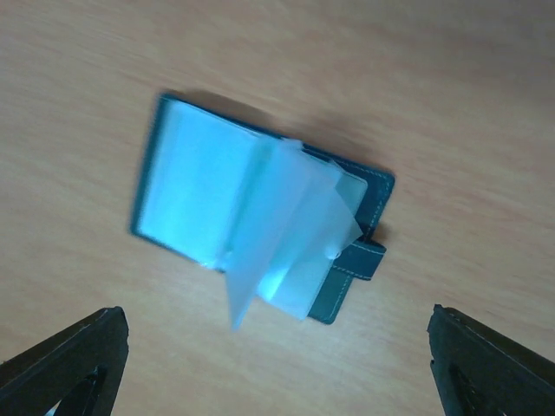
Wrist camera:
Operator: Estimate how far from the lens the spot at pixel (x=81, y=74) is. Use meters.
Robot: approximately 0.232 m
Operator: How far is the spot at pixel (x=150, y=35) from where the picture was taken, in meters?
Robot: approximately 0.216 m
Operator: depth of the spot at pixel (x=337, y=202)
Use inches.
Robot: approximately 7.1 in
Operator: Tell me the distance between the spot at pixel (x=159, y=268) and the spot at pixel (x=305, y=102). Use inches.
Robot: approximately 6.1 in
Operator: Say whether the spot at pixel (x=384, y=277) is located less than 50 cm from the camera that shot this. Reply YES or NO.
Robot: YES
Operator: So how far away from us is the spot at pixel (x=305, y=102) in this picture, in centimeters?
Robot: approximately 20.3 cm
